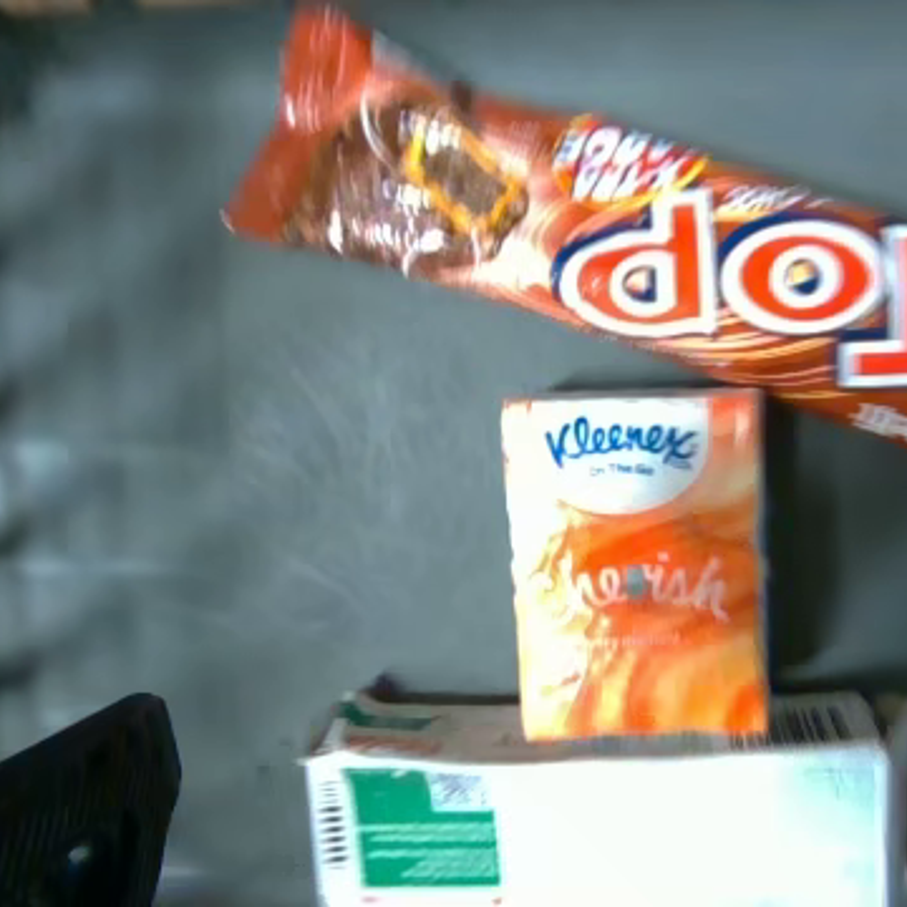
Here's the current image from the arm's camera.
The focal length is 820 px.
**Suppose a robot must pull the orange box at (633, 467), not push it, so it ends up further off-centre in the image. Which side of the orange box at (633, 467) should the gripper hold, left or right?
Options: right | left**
right

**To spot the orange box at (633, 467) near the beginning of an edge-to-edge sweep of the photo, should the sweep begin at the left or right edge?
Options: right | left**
right

